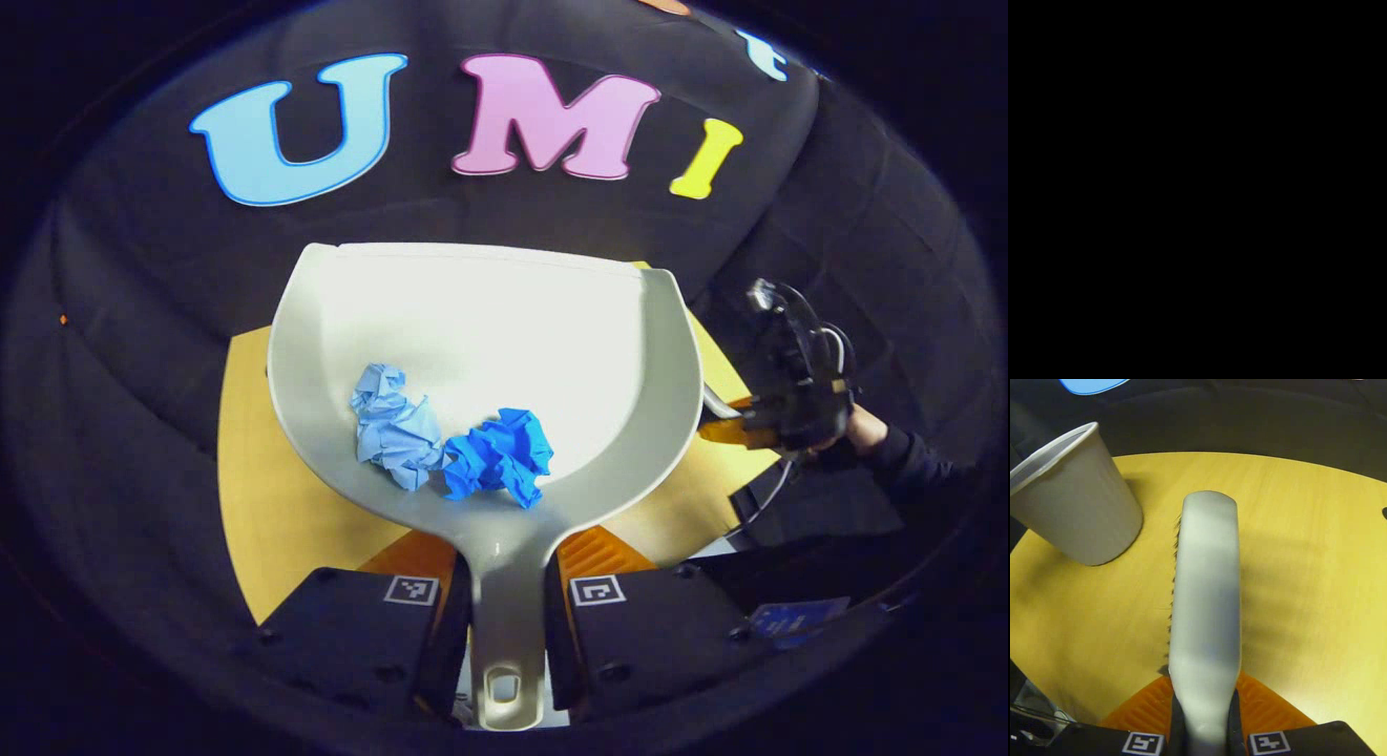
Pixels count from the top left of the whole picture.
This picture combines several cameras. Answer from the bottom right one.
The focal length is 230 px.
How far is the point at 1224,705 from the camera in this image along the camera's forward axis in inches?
3.44

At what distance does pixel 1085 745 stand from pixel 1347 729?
0.329ft

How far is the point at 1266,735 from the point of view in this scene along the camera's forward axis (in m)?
0.061

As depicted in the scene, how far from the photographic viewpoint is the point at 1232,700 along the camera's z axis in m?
0.092

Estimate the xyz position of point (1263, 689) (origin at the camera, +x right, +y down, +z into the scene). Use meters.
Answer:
(0.035, 0.074, 0.104)

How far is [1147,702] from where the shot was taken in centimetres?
9.3

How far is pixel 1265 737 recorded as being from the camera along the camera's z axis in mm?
59

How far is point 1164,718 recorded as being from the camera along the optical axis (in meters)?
0.081

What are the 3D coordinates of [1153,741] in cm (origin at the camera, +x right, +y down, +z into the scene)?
(-1.6, 7.0, 5.8)

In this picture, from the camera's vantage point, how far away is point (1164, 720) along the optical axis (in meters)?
0.079

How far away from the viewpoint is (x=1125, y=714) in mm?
82
